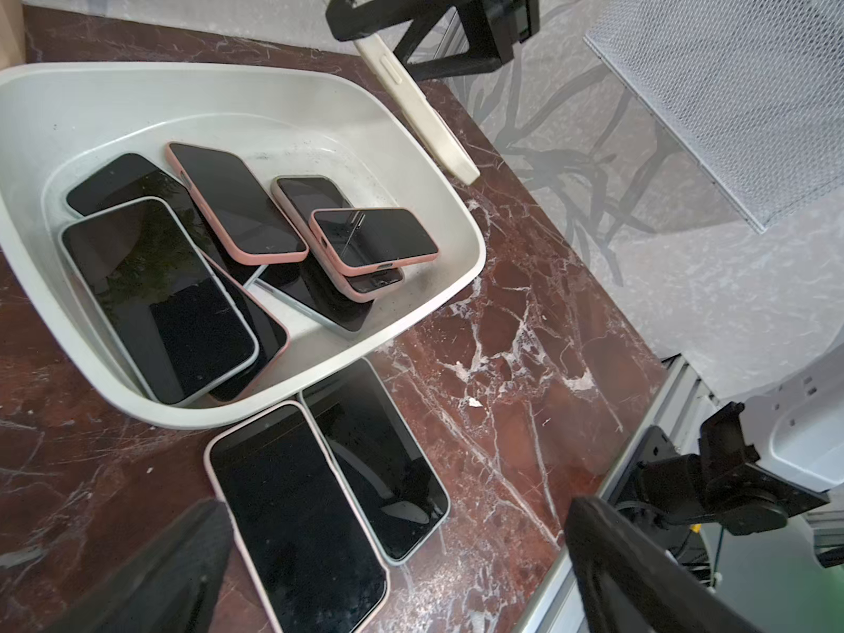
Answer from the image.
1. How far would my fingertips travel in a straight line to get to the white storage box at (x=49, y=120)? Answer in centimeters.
35.4
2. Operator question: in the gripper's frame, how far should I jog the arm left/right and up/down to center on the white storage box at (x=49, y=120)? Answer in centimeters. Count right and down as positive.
(-25.4, -9.0)
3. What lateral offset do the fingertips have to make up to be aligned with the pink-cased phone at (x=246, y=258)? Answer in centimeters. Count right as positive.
-12.0
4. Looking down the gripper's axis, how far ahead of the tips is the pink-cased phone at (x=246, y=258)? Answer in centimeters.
21.0
